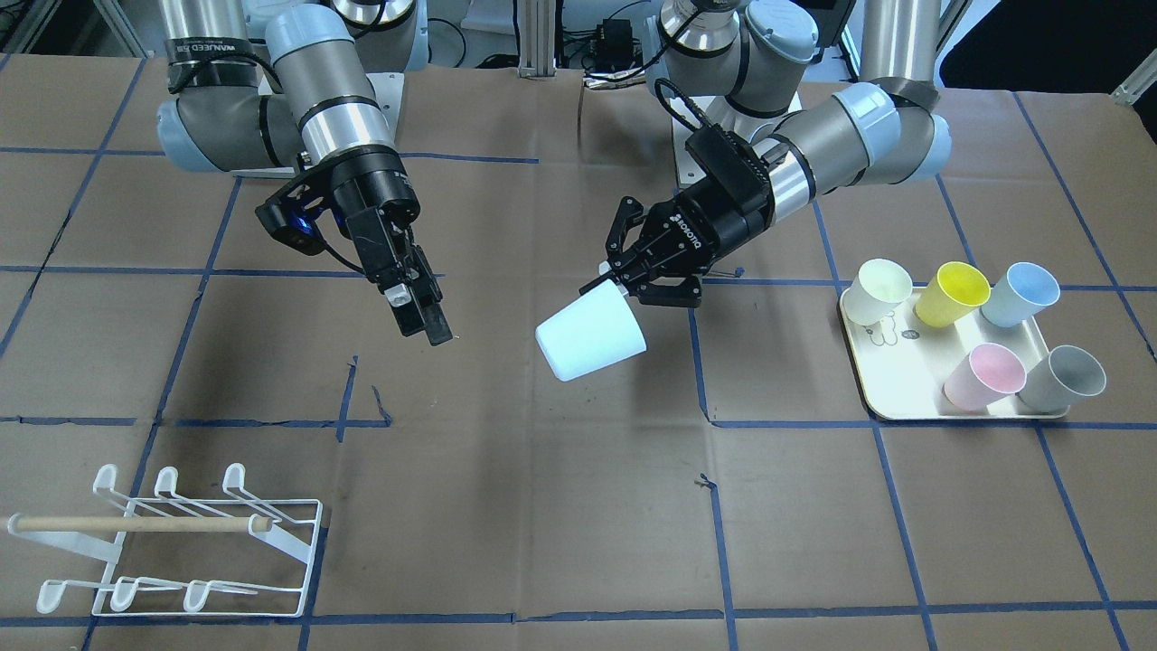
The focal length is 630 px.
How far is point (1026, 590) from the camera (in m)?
0.77
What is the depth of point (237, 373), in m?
0.87
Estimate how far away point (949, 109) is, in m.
1.22
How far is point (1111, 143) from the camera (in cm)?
118.7
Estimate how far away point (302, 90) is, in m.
0.56
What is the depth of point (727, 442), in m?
0.85
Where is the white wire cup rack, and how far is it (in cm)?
(139, 597), 71.5 cm
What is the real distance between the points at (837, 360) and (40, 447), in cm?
107.7
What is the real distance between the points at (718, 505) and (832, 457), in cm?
17.6
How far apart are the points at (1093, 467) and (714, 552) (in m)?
0.55
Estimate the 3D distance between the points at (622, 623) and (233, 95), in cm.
71.3
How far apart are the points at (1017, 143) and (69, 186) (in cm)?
164.9
